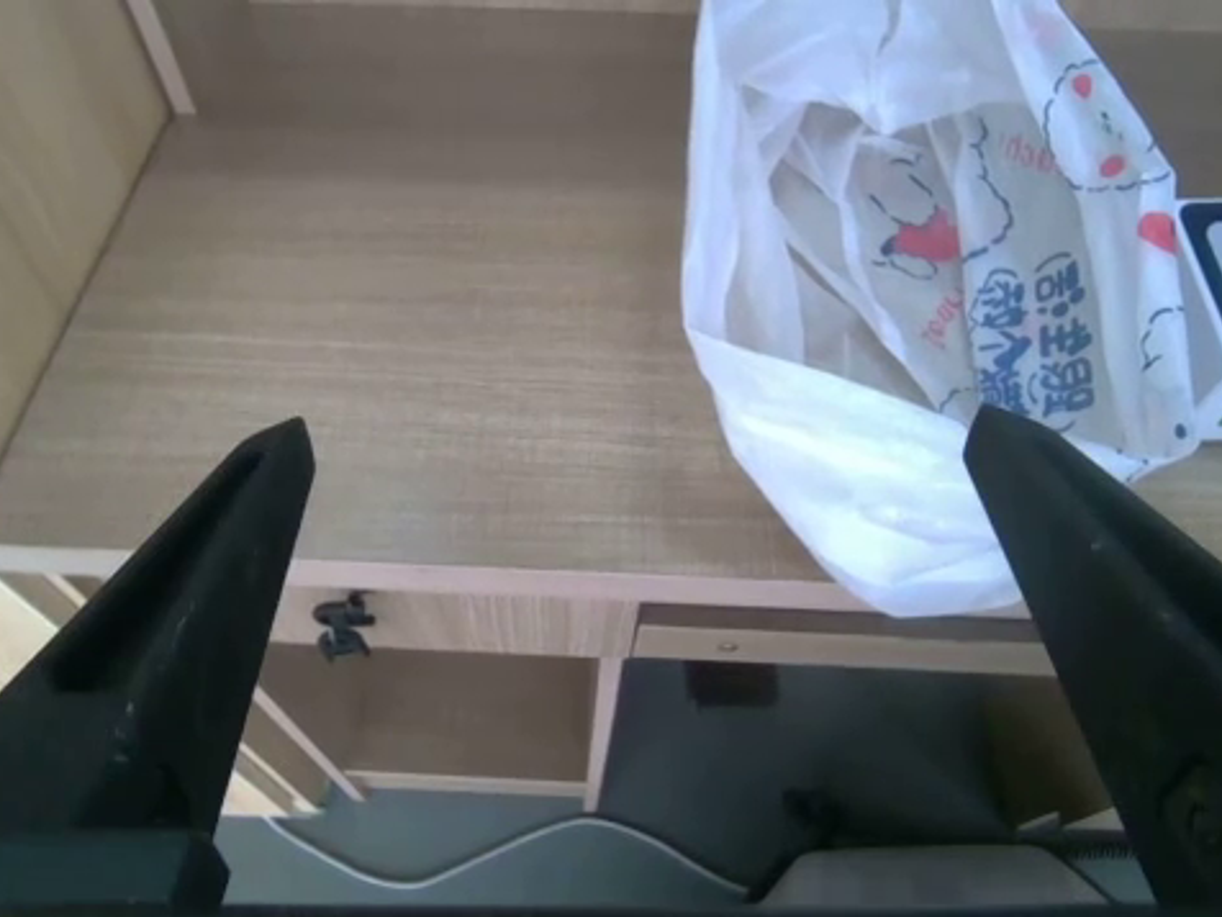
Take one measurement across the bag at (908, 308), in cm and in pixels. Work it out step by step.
Actual size ≈ 22.5 cm
Edge pixels: (684, 308), (1184, 308)
Apparent size = 1184 − 684 = 500 px
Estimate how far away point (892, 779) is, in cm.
103.8
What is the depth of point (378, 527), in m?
0.399
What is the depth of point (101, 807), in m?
0.074
